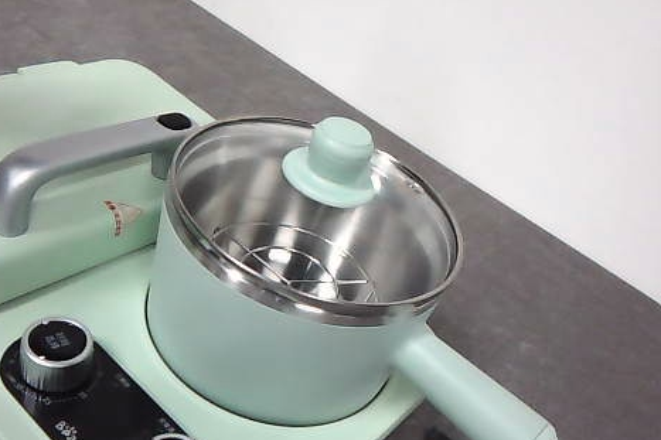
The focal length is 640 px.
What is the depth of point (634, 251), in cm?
65.1
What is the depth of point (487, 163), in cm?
71.5
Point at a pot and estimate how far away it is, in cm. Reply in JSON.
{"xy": [309, 255], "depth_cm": 39.0}
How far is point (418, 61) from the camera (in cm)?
72.4
